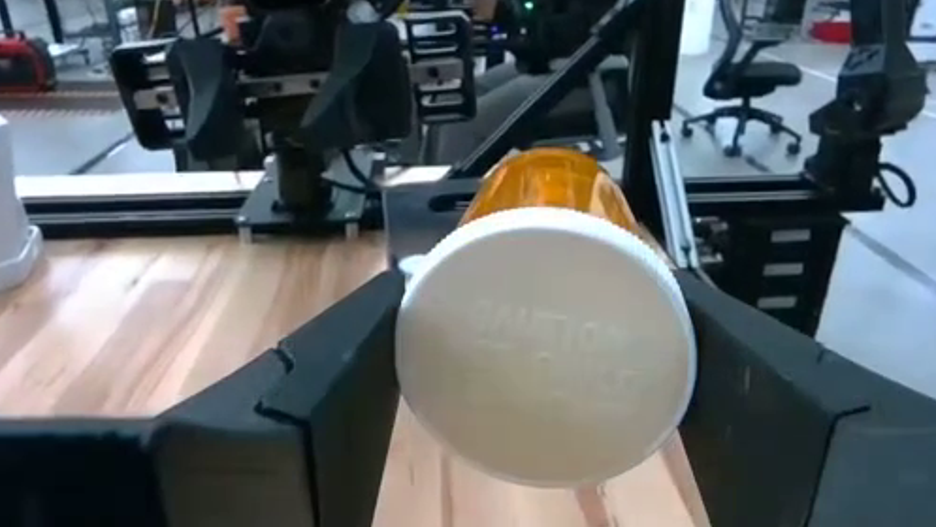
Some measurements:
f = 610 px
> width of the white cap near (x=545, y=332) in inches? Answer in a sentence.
The white cap near (x=545, y=332) has a width of 1.7in.
